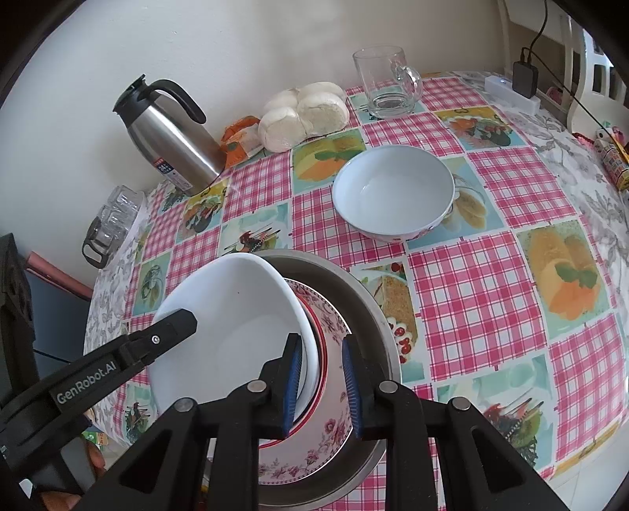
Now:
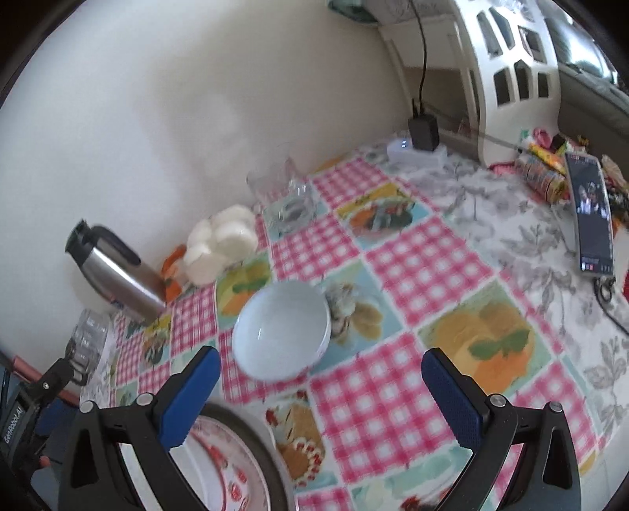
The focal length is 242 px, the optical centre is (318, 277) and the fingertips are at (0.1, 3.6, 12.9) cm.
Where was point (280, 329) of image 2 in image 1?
[390, 189]
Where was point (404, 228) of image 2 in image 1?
[503, 146]
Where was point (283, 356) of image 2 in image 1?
[390, 215]
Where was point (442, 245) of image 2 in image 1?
[536, 173]
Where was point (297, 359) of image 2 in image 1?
[408, 223]
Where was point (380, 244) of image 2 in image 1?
[482, 151]
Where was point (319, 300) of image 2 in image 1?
[443, 168]
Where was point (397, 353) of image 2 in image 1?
[498, 247]
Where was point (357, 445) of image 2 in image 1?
[452, 335]
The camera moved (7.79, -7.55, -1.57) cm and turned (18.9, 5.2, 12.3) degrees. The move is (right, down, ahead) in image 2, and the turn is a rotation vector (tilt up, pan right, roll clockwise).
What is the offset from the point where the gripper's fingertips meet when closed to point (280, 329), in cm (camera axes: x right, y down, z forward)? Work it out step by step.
Same point in image 1: (390, 189)
Lens distortion: small
Corrected for the turn = (390, 189) rotated by (-18.9, -5.2, -12.3) degrees = (352, 263)
Parallax in x = 352 - 280 = 72 px
Pixels from centre = 352 - 318 = 34 px
Depth = (focal length * move right - pixels from centre * move ahead) / parallax = (242 * 7.79 - 34 * (-1.57)) / 72 = (1885.18 - (-53.38)) / 72 = 1938.56 / 72 = 26.9 cm
Right of the camera ≈ -4.4 cm
Down from the camera ≈ 6.0 cm
Offset = (right, down, depth) - fingertips = (-4.4, 6.0, 26.9) - (0.1, 3.6, 12.9) = (-4.5, 2.4, 14.0) cm
Is that point where the fingertips would close? no
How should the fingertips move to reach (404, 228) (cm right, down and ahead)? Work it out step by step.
Same point in image 1: (503, 146)
Lens distortion: too large to triangulate
Depth ≈ 31.1 cm
Right of the camera ≈ 11.7 cm
Down from the camera ≈ -6.6 cm
Offset = (right, down, depth) - fingertips = (11.7, -6.6, 31.1) - (0.1, 3.6, 12.9) = (11.6, -10.2, 18.2) cm
Is that point where the fingertips would close? no
